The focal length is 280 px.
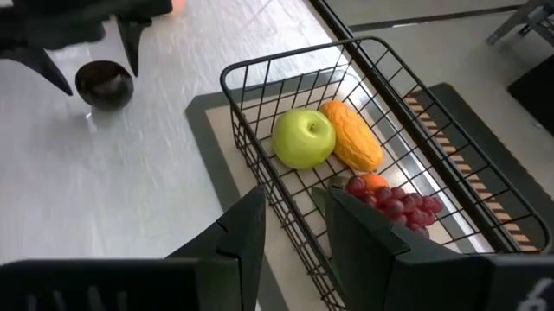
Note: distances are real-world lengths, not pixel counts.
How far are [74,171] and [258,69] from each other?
0.274m

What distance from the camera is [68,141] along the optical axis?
31.2 centimetres

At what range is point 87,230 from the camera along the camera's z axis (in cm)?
27.4

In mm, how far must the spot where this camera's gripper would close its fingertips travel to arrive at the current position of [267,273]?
215

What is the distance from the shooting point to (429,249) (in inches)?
2.46

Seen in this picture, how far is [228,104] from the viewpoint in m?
0.389

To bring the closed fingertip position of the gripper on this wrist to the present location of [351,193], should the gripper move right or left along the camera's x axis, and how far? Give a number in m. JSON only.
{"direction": "right", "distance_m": 0.069}

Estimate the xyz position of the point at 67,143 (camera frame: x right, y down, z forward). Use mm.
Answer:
(-229, -12, 310)

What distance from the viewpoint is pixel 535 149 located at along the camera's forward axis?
6.077 feet

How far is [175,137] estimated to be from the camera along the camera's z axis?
0.346 m

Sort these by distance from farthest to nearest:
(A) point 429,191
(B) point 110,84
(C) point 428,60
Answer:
(C) point 428,60 → (A) point 429,191 → (B) point 110,84

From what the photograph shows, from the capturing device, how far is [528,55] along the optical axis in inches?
96.59

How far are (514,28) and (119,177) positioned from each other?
11.744 feet

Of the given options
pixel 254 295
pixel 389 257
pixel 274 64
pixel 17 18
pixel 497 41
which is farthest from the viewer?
pixel 497 41

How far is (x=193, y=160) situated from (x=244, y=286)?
287 millimetres

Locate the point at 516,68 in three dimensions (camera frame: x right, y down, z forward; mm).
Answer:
(1959, -701, 2304)

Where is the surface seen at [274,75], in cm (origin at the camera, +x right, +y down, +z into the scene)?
(-0.2, -12.1, 43.8)

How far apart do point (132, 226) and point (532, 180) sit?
2.211 meters

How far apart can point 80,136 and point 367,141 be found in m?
0.337

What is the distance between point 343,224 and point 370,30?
231.6 cm

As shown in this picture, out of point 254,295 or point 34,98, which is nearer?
point 254,295

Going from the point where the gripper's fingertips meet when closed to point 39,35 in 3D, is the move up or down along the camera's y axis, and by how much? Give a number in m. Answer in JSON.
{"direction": "up", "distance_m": 0.118}

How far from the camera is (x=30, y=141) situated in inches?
11.89

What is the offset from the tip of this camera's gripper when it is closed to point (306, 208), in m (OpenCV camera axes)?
(0.026, 0.047, 0.235)

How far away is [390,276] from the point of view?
0.200 feet

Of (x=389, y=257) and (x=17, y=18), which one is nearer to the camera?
(x=389, y=257)

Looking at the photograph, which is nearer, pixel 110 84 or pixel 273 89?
pixel 110 84
